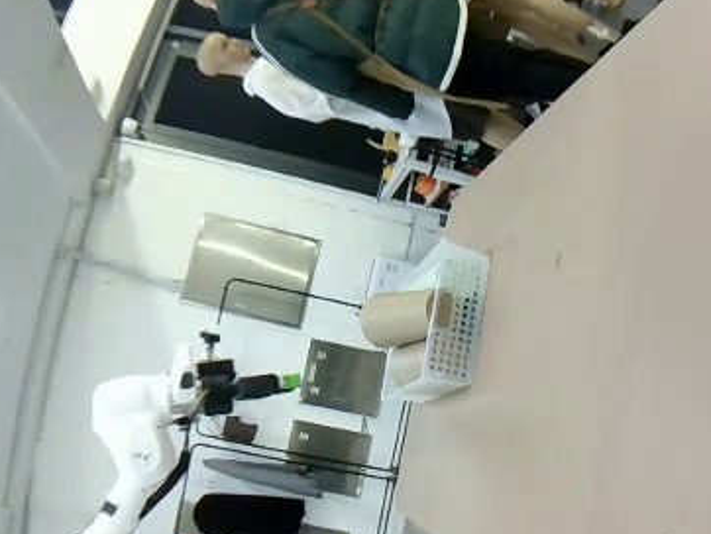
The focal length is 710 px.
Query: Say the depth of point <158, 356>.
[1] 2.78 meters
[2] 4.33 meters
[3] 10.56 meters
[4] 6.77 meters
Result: [2] 4.33 meters
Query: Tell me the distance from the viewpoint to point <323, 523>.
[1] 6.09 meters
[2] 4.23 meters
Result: [2] 4.23 meters
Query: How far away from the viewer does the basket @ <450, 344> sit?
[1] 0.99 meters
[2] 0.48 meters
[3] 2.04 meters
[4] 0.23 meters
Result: [1] 0.99 meters
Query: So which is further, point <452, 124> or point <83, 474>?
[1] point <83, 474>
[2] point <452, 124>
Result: [1] point <83, 474>
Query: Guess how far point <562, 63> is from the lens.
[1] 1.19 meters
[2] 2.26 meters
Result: [2] 2.26 meters
